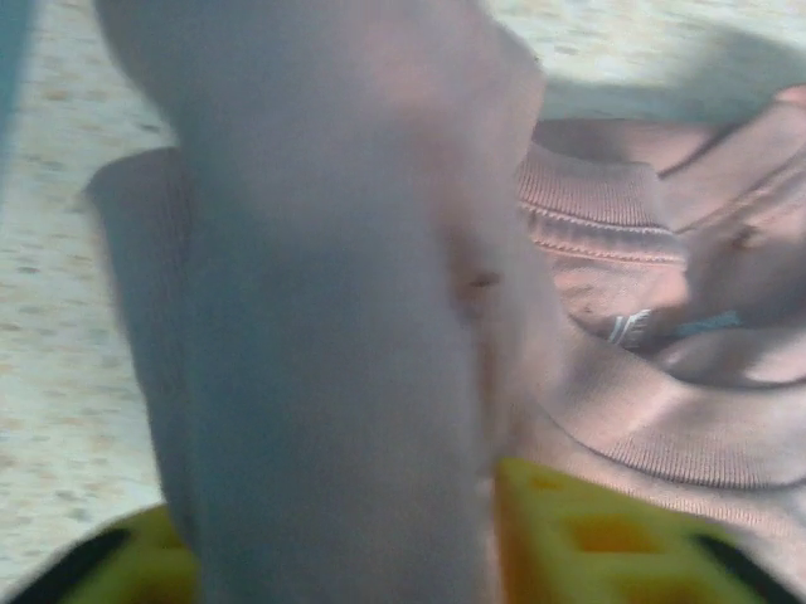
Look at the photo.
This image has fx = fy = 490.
(1) distance left right from fingers to the cloth at pixel <354, 330>? Report lengths in centimeters.
Solution: Close to 0.7 centimetres left.
(2) To aim straight at the cloth at pixel <354, 330>, how far up or down in the end effector's frame should the gripper travel? Report lengths in centimeters.
Solution: The cloth at pixel <354, 330> is 4.0 centimetres up.
